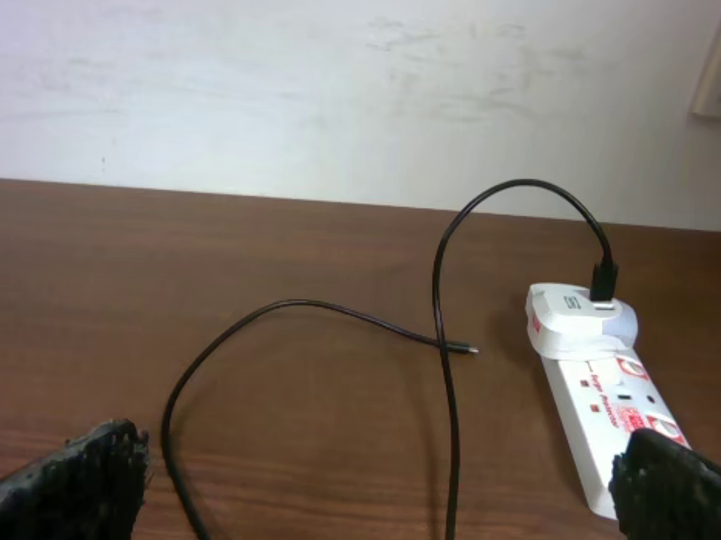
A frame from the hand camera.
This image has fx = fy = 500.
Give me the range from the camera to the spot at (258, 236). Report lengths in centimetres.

53.9

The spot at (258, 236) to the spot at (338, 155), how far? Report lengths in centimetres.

14.1

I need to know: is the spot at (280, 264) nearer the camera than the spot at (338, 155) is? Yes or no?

Yes

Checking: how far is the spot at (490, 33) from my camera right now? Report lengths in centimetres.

51.2

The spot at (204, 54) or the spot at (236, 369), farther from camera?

spot at (204, 54)

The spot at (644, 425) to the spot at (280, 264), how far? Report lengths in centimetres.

33.4

